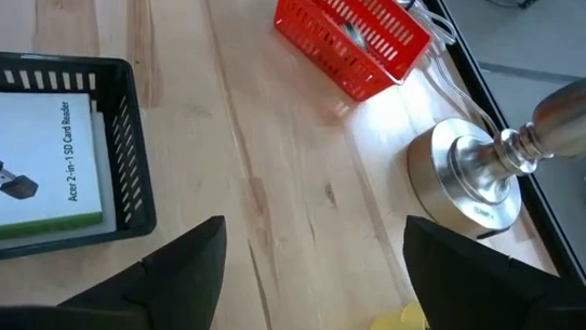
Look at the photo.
- Can you tell how far point [329, 278] is from the camera in cm?
= 27.5
- Estimate how far from the lens point [234, 326] is. (in cm)
= 23.0
- depth from camera for point [300, 297]
(in cm)
= 25.9
- From where this photo was taken, how far away is point [411, 111] in cm?
= 41.5
- For point [585, 201] and point [460, 107], how much farther from the camera is the first in cm?
= 179.1
- Compute the depth of point [462, 294] in camera coordinates. (in cm)
= 7.7
- How much distance lies between point [234, 326] and point [585, 201], point to point in cm?
= 278.8
